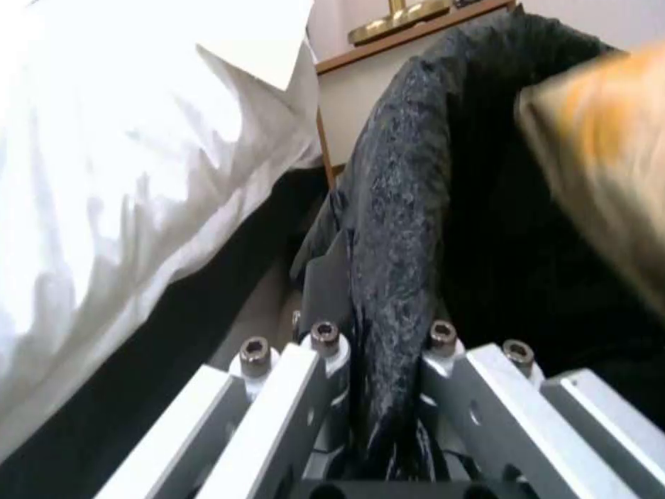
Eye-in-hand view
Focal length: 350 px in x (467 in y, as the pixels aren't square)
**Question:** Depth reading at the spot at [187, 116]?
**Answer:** approx. 409 mm

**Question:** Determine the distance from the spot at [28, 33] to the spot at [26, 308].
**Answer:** approx. 188 mm

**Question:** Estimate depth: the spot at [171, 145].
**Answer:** approx. 382 mm

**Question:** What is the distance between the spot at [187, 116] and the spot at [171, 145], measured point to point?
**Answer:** approx. 42 mm

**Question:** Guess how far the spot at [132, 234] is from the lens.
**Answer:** approx. 323 mm

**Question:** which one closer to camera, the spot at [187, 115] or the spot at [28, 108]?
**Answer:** the spot at [28, 108]

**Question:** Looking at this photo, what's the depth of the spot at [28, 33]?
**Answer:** approx. 300 mm

